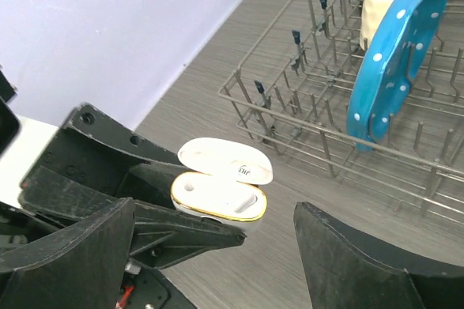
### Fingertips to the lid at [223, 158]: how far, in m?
0.032 m.

